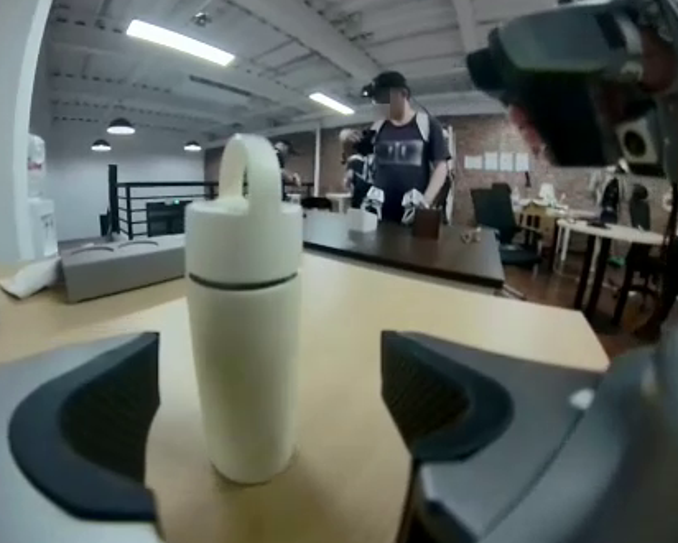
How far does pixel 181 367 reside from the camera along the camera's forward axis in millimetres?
222

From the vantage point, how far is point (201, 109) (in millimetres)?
3555

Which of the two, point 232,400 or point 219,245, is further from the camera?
point 232,400

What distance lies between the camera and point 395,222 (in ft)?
4.018

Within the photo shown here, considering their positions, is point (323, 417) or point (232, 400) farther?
point (323, 417)

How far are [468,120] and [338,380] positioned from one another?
16.181ft

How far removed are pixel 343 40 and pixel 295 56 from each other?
80.2 cm

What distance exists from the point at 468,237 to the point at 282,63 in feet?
11.724

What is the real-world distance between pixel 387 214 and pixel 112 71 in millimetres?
4354

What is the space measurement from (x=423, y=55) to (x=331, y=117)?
2203mm

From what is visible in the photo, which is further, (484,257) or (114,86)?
(114,86)

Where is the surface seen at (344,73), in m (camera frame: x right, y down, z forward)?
(0.254, -3.043, 3.142)

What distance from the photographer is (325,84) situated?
3.476 meters

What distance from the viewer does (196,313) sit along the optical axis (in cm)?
9.9

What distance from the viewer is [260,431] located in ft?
0.402

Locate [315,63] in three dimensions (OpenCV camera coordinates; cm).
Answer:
(-18.7, -297.4, 279.4)

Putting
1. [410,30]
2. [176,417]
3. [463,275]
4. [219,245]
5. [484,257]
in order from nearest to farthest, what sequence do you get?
1. [219,245]
2. [176,417]
3. [463,275]
4. [484,257]
5. [410,30]

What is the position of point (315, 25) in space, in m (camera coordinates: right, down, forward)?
(-0.085, -2.467, 1.761)

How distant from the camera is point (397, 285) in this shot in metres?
0.499

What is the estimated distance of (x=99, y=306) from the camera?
0.883 ft

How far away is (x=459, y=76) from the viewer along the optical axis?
10.245 feet

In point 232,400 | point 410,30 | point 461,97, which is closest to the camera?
point 232,400

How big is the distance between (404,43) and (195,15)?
8.470 feet
